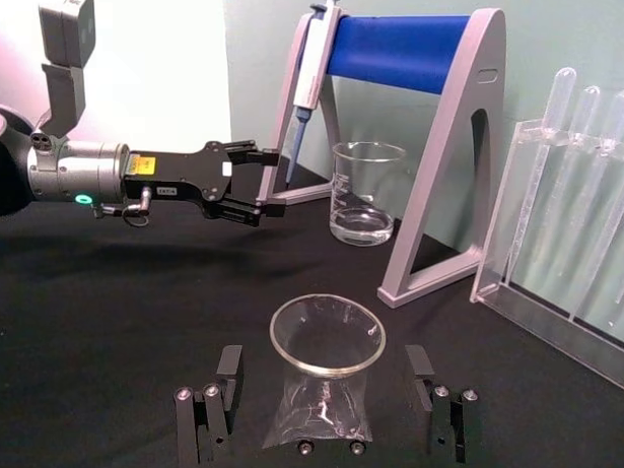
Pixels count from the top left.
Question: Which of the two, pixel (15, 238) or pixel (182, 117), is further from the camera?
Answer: Pixel (182, 117)

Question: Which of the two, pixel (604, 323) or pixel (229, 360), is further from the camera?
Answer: Pixel (604, 323)

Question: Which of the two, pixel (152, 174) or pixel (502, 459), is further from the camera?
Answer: Pixel (152, 174)

